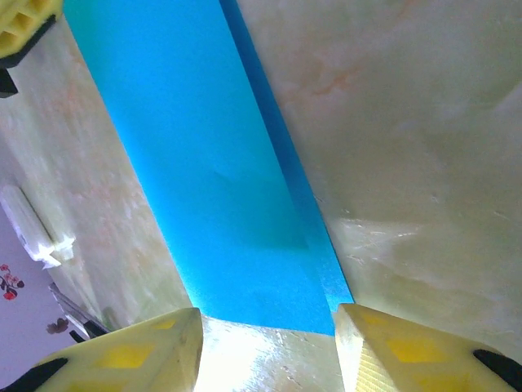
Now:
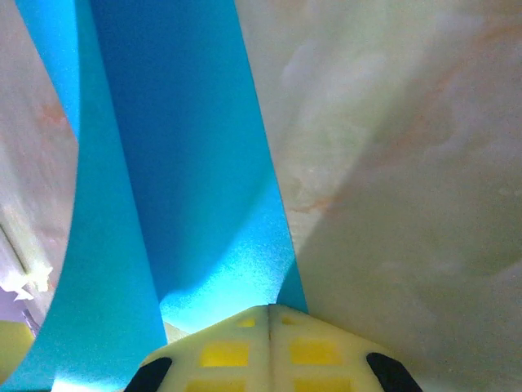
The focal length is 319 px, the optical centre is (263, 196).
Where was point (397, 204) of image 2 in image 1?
[410, 60]
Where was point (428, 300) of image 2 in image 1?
[439, 149]
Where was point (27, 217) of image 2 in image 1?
[53, 181]
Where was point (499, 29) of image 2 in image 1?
out of view
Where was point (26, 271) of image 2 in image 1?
[53, 241]
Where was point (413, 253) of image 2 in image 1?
[425, 106]
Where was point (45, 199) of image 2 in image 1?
[72, 155]
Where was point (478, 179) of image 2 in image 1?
[481, 13]
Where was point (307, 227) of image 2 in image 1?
[328, 107]
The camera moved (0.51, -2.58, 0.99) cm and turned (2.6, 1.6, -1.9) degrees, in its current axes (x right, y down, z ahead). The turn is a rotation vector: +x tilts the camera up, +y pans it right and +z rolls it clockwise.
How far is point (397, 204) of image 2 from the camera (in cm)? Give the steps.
In image 1: (410, 60)
Lens distortion: small
Corrected for the turn = (410, 60) rotated by (-2.6, -1.6, 1.9) degrees = (401, 83)
Disparity in y = 83 − 204 = -121 px
Pixels from centre = 83 − 196 = -113 px
Depth = (focal length × move down − pixels from centre × move ahead) / disparity = (319 × (-2.58) − (-113) × 0.99) / (-121) = (-823.02 − (-111.87)) / (-121) = -711.15 / (-121) = 5.9 cm
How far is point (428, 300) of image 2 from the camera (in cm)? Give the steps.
In image 1: (439, 149)
Lens distortion: small
Corrected for the turn = (439, 149) rotated by (-2.6, -1.6, 1.9) degrees = (428, 170)
Disparity in y = 170 − 300 = -130 px
Pixels from centre = 170 − 196 = -26 px
Depth = (focal length × move down − pixels from centre × move ahead) / disparity = (319 × (-2.58) − (-26) × 0.99) / (-130) = (-823.02 − (-25.74)) / (-130) = -797.28 / (-130) = 6.1 cm
